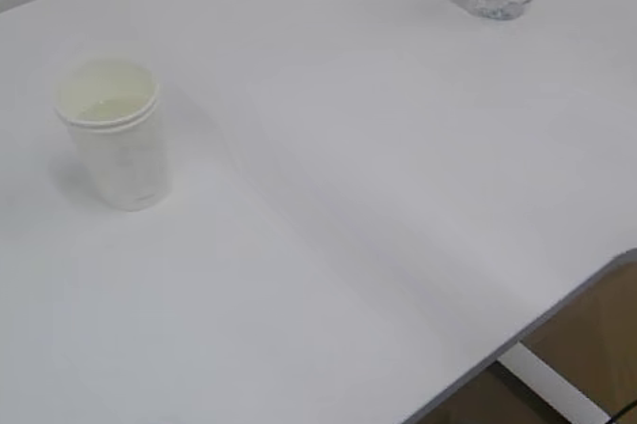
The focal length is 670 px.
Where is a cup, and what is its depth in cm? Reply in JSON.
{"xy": [107, 105], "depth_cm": 47.0}
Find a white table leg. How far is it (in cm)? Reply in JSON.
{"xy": [554, 390], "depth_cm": 111.4}
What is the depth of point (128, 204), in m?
0.48
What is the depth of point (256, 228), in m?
0.48
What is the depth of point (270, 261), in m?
0.46
